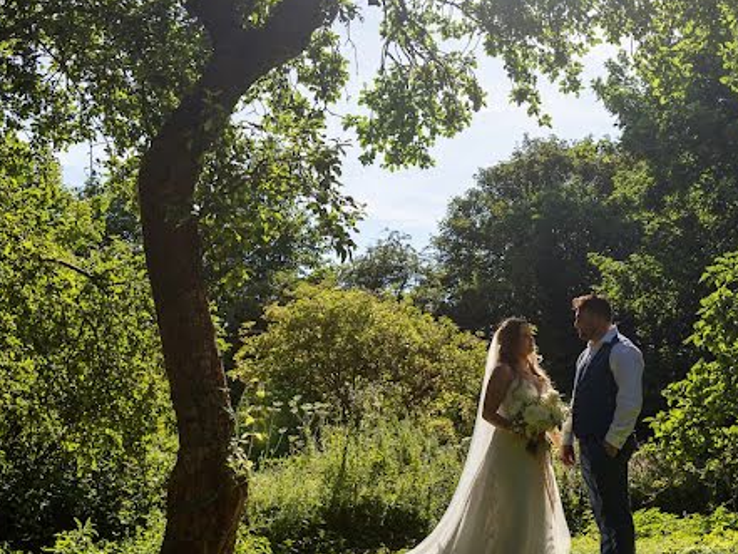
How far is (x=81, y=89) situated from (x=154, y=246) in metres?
1.61

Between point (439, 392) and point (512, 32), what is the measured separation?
45.7 feet

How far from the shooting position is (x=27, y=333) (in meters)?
13.3

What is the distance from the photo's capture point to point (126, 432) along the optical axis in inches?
566

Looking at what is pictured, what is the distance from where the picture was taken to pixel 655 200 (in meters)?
33.3

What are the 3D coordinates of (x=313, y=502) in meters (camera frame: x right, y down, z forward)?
(-0.69, 2.81, 13.34)

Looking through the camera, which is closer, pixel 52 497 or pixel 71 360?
pixel 71 360

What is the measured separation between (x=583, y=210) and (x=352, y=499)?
32308 mm

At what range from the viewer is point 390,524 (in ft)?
44.0

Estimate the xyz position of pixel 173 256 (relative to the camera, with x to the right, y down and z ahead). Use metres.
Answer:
(-1.54, -0.16, 8.24)

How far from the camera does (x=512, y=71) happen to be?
12095 millimetres

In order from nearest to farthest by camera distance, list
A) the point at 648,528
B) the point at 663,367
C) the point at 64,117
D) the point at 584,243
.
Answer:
the point at 64,117, the point at 648,528, the point at 663,367, the point at 584,243

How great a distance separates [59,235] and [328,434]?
15.7 ft

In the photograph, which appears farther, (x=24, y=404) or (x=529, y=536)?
(x=24, y=404)

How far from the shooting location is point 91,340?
44.8 feet

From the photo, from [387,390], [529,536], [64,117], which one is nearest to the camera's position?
[529,536]

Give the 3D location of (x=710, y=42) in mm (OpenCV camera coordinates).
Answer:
(3443, -2367, 10524)

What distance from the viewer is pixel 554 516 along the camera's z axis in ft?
28.0

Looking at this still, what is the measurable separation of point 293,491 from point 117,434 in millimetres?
2526

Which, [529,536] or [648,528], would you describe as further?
[648,528]

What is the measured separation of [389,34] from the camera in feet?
37.7

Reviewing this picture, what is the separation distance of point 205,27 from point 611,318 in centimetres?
421

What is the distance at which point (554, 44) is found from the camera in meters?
11.2
